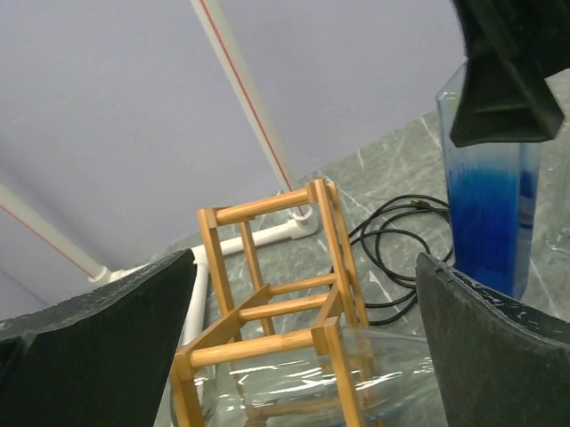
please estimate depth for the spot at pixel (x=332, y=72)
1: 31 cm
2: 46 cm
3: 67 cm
3
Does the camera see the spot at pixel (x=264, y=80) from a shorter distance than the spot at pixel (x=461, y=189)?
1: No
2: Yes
1
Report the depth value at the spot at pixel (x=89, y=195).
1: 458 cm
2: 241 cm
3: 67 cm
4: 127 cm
3
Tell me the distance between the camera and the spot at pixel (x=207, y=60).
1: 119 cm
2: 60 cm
2
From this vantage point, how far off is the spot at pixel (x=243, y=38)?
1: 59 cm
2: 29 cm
1
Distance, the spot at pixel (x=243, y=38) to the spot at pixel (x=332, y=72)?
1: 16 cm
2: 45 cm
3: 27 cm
1
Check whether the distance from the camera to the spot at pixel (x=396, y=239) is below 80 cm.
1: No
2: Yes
2
